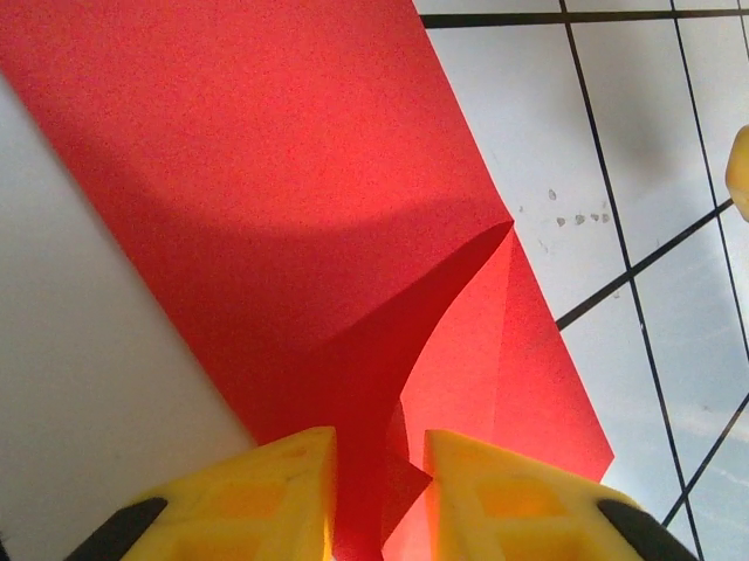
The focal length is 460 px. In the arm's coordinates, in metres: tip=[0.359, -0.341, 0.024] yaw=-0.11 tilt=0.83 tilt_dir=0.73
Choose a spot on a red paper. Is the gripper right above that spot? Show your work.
Red paper: at (274, 152)
Where the gripper would land: (351, 442)
Gap right in the picture: about -0.019 m
Gap up in the picture: about 0.062 m
Picture right, in the arm's axes = (cos(yaw), sin(yaw)) = (cos(-0.11), sin(-0.11)) = (0.994, -0.110)
Picture up, in the arm's axes = (-sin(yaw), cos(yaw)) = (0.110, 0.994)
Move = gap right * picture right + gap up * picture up = -0.019 * (0.994, -0.110) + 0.062 * (0.110, 0.994) = (-0.012, 0.064) m
Goal = tip + move = (0.359, -0.341) + (-0.012, 0.064) = (0.347, -0.277) m
Length of the move = sqrt((-0.012)^2 + 0.064^2) = 0.065 m
Lined up (within 0.02 m)? 0.065 >= 0.02, so no
